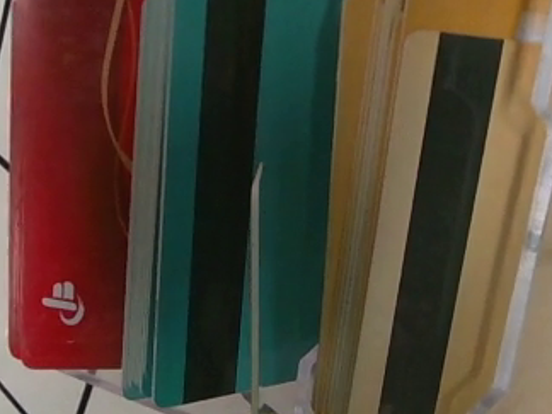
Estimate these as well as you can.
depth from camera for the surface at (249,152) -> Around 5.1 in
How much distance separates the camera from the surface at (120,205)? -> Around 5.6 in
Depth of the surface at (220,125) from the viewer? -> Around 5.0 in
